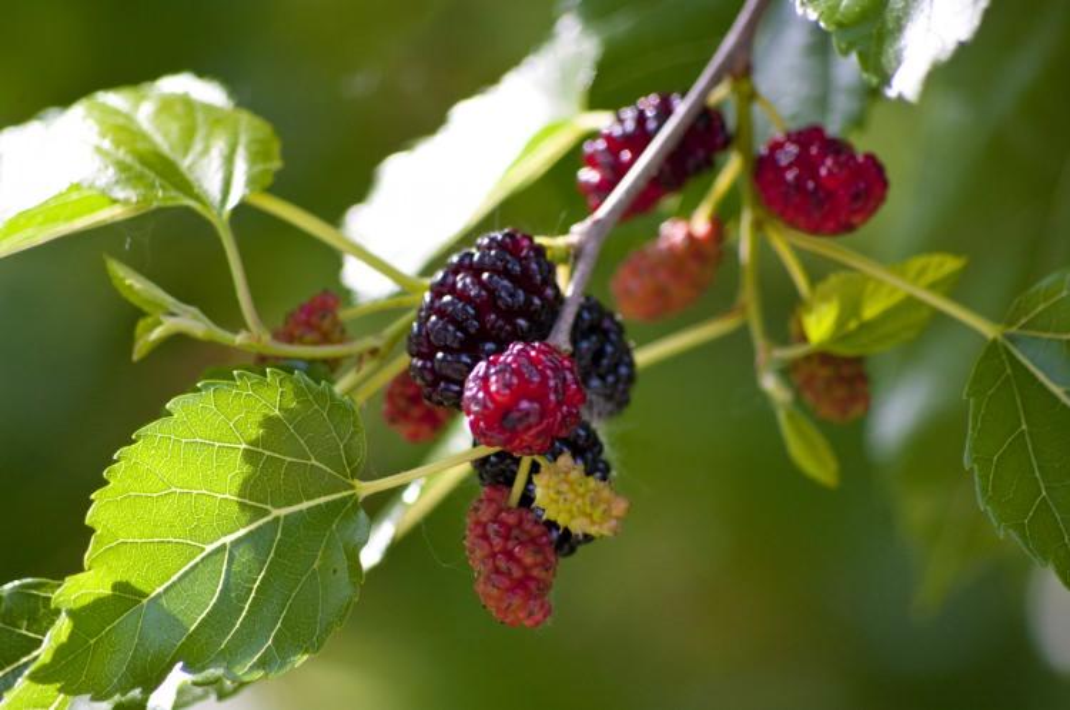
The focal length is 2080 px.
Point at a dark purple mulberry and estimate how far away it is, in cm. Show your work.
Pixel: (481, 311)
Edge pixels: (417, 382), (539, 245)
Apparent size = √((539 - 417)² + (382 - 245)²) = 183 px
Real size ≈ 2.1 cm
Distance from the camera = focal length × real size / apparent size = 2080 × 2.1 / 183 = 23.9 cm
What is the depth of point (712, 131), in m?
0.29
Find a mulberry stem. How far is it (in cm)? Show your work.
Pixel: (895, 281)
Edge pixels: (781, 230), (1000, 332)
Apparent size = √((1000 - 781)² + (332 - 230)²) = 242 px
Real size ≈ 3.1 cm
Distance from the camera = focal length × real size / apparent size = 2080 × 3.1 / 242 = 26.6 cm
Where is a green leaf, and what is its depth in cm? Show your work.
Pixel: (217, 542)
Edge pixels: (77, 693), (348, 399)
Apparent size = √((348 - 77)² + (693 - 399)²) = 400 px
Real size ≈ 4.4 cm
Distance from the camera = focal length × real size / apparent size = 2080 × 4.4 / 400 = 22.9 cm
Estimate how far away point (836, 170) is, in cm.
27.0
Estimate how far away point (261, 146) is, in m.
0.27
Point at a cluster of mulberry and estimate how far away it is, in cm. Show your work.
Pixel: (598, 368)
Edge pixels: (465, 548), (808, 129)
Apparent size = √((808 - 465)² + (548 - 129)²) = 541 px
Real size ≈ 6.2 cm
Distance from the camera = focal length × real size / apparent size = 2080 × 6.2 / 541 = 23.8 cm
